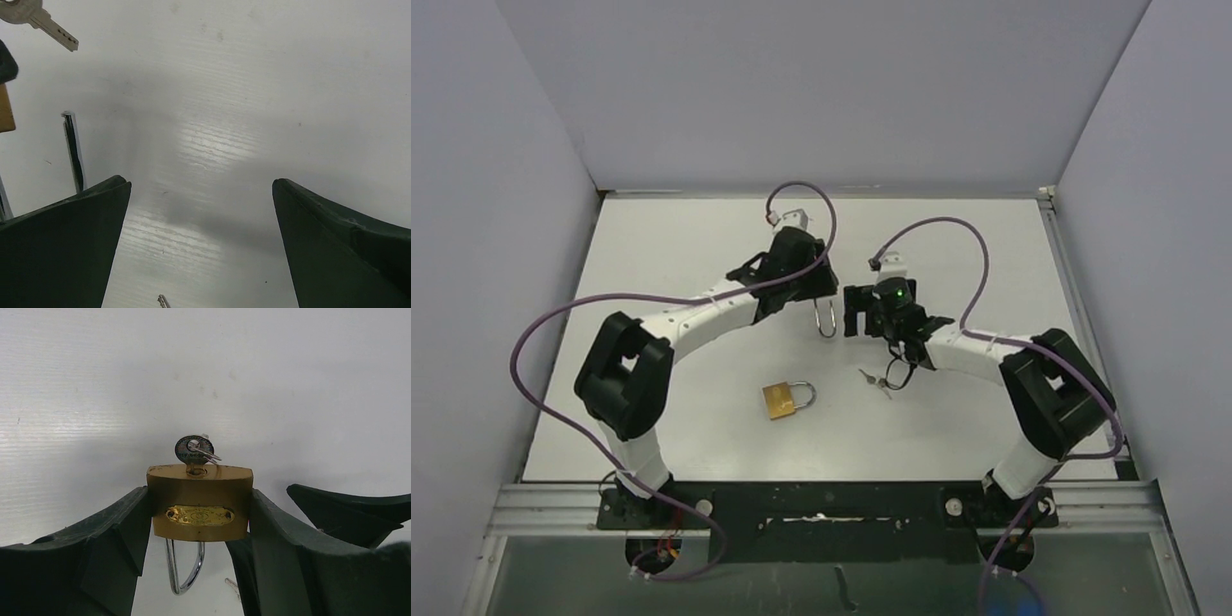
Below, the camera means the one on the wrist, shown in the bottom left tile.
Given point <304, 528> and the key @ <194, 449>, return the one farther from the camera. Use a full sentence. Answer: Of point <304, 528> and the key @ <194, 449>, the one with the larger depth is the key @ <194, 449>.
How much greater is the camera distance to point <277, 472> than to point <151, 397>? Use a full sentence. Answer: In this image, point <277, 472> is behind point <151, 397> by roughly 0.065 metres.
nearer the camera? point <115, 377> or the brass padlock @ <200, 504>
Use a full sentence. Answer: Looking at point <115, 377> and the brass padlock @ <200, 504>, the camera sits closer to the brass padlock @ <200, 504>.
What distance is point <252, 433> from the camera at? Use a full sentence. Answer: The depth at point <252, 433> is 0.288 metres.
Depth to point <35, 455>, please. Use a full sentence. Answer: From the look of it, point <35, 455> is 0.206 metres from the camera.
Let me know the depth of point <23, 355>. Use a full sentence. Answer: From the lens, point <23, 355> is about 0.198 metres away.
